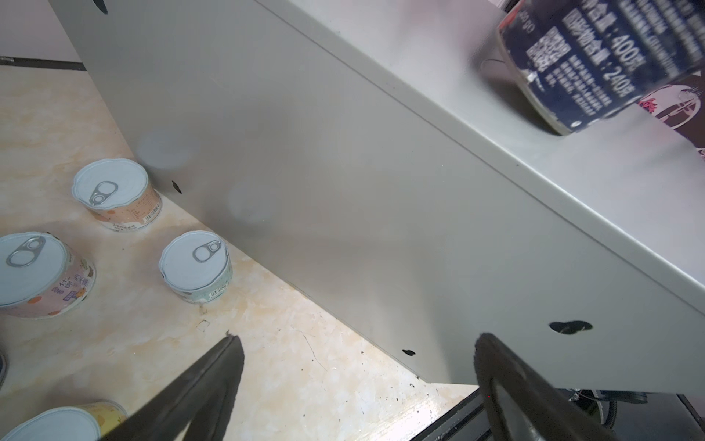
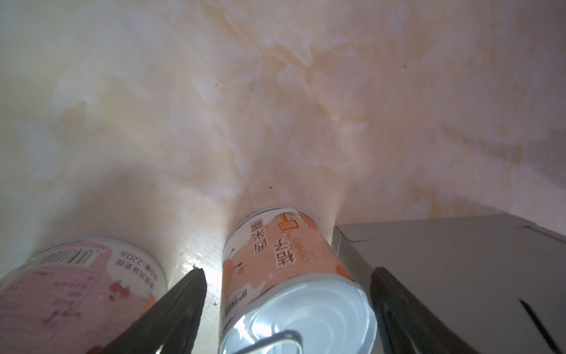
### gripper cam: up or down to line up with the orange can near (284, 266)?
Up.

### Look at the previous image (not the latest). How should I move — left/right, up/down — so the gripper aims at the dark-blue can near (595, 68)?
0.102 m right, 0.091 m up.

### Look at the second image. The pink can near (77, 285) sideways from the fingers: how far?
0.089 m left.

